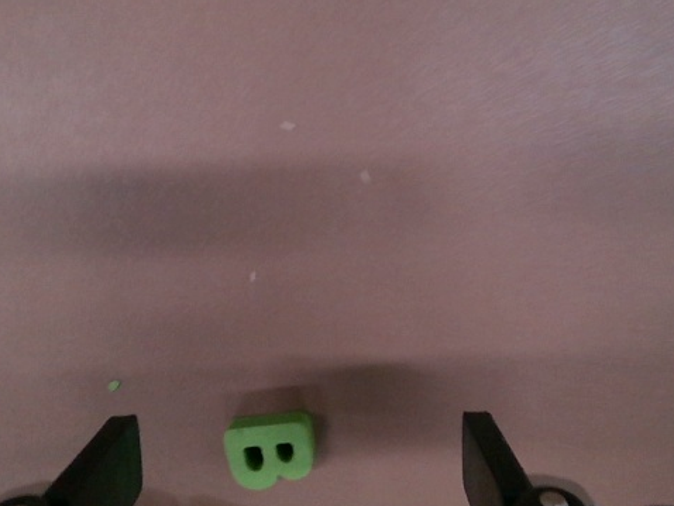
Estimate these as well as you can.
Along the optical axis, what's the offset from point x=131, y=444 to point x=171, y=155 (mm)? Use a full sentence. Point x=171, y=155 is more remote from the camera than point x=131, y=444 by 42 millimeters.
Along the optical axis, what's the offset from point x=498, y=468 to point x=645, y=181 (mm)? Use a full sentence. Point x=645, y=181 is more remote from the camera than point x=498, y=468 by 55 millimeters.
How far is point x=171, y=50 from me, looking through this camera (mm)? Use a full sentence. The estimated depth of point x=171, y=50 from the camera is 180 millimeters.
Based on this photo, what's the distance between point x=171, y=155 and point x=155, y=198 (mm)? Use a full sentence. The vector from point x=171, y=155 to point x=155, y=198 has a length of 16 millimeters.
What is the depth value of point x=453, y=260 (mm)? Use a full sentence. From where the picture was taken, point x=453, y=260 is about 186 millimeters away.
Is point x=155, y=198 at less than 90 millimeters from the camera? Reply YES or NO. NO.
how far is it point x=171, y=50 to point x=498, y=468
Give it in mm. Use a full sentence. The straight-line distance between point x=171, y=50 and point x=498, y=468 is 159 millimeters.
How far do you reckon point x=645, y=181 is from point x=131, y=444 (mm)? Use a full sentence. Between point x=645, y=181 and point x=131, y=444, the distance is 174 millimeters.
